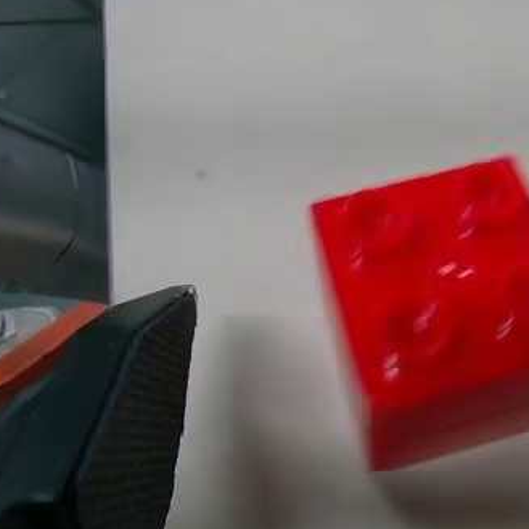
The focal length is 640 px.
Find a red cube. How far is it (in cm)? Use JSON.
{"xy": [473, 328], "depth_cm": 8.0}
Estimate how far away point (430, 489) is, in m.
0.099
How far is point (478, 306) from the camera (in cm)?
8.1
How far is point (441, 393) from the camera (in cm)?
7.9
